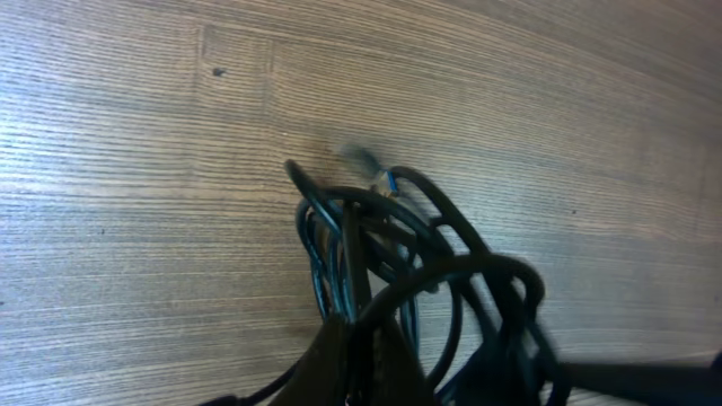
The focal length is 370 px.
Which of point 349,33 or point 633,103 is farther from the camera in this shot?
point 633,103

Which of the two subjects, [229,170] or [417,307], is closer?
[229,170]

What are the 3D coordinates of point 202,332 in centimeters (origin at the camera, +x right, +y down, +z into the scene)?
(-8.8, 7.1, 20.2)

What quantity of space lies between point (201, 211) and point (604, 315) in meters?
0.35

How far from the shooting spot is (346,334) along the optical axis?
0.271ft

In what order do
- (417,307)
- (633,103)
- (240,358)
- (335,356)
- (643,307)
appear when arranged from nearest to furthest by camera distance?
1. (335,356)
2. (240,358)
3. (417,307)
4. (633,103)
5. (643,307)

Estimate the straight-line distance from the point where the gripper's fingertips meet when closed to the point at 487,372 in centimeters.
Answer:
6.9

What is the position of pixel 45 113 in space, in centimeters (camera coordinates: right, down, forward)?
(-14.9, -4.3, 17.1)

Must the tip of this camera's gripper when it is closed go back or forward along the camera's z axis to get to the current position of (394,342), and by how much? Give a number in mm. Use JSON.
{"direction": "back", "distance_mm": 19}

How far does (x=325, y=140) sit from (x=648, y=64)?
318mm

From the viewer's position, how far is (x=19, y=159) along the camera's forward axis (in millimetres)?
168

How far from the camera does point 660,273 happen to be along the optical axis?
35.6 cm

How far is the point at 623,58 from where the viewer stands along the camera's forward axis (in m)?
0.32

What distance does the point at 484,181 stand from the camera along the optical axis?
269 millimetres

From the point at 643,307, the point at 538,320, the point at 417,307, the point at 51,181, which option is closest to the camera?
the point at 51,181

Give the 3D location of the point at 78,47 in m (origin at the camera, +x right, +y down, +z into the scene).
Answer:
(-0.136, -0.075, 0.174)

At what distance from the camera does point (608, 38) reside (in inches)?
12.27

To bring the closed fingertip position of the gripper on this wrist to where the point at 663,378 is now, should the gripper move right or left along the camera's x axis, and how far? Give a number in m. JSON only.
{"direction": "right", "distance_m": 0.100}

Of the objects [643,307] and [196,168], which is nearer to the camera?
[196,168]

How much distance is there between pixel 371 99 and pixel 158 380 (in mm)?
202

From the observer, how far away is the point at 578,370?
125mm

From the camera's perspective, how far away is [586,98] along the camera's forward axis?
305 mm

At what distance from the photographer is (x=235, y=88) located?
0.662 ft

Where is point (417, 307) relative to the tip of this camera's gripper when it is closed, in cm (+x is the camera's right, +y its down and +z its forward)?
(3.9, 3.7, 15.4)

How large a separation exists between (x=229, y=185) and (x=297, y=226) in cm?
4.5

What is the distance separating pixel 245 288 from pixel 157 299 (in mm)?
45

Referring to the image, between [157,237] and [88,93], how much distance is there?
0.255 ft
